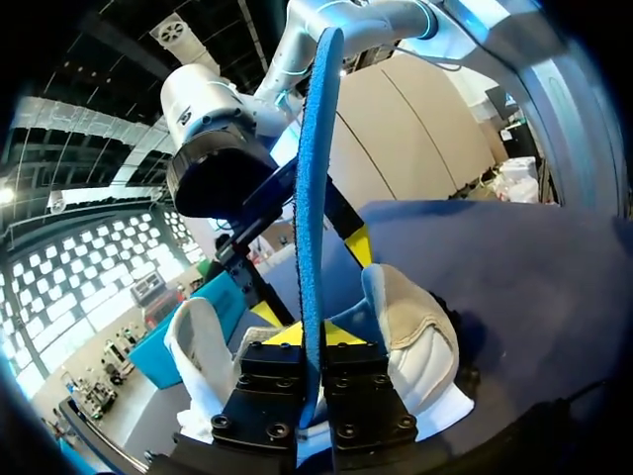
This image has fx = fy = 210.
additional distance the spot at pixel <395, 235> beyond the spot at pixel <274, 392> ... 38.8 centimetres.
range offset the spot at pixel <333, 221> behind the insole at <315, 178> ... 8.5 centimetres.
depth at the spot at pixel <302, 185> ... 7.0 centimetres.
depth margin the spot at pixel <170, 255> over the spot at pixel <252, 73> ... 147.8 centimetres.
camera-to-spot at pixel <320, 113> distance ... 6.4 centimetres.
the insole at <315, 178> to the spot at pixel <274, 392> straight line ... 7.8 centimetres.
the spot at pixel <395, 235> / the spot at pixel <252, 73> distance ... 591.4 centimetres.
